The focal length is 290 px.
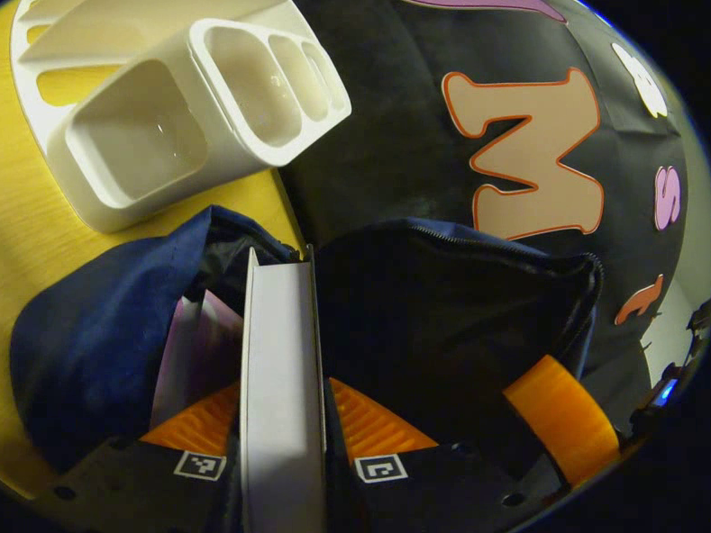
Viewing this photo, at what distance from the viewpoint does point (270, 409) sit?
9.6 cm

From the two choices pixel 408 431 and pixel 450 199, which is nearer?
pixel 408 431

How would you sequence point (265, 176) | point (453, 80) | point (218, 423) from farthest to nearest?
point (265, 176)
point (453, 80)
point (218, 423)

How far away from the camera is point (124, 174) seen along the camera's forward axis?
0.113 metres

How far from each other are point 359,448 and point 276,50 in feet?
0.890

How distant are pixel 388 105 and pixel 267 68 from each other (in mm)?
287

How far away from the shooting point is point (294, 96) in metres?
0.148

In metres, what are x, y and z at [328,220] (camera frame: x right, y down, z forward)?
(-0.046, -0.093, 0.500)

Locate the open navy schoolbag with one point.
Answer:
[103, 351]

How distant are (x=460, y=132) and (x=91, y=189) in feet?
1.441

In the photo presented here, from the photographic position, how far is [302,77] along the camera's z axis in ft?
0.606

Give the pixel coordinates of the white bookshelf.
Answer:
(167, 91)

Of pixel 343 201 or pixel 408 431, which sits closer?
pixel 408 431

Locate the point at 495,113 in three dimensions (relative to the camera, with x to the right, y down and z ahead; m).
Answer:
(0.221, -0.243, 0.332)

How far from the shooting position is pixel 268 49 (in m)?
0.119

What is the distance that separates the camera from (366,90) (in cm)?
35.2

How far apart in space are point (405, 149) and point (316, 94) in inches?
9.19

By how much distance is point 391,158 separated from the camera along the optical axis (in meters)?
0.417

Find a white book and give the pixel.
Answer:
[278,333]

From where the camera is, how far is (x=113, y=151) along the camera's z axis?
0.335ft
